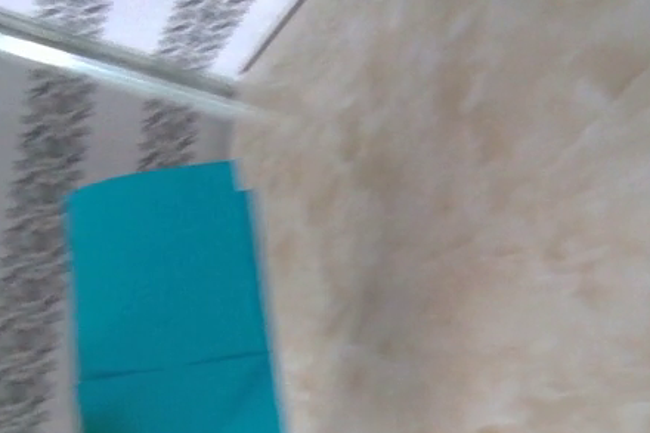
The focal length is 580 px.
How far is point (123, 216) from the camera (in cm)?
29.3
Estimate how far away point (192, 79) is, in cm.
80.3
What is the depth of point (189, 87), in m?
0.804
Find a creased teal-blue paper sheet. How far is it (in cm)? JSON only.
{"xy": [175, 355], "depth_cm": 28.8}
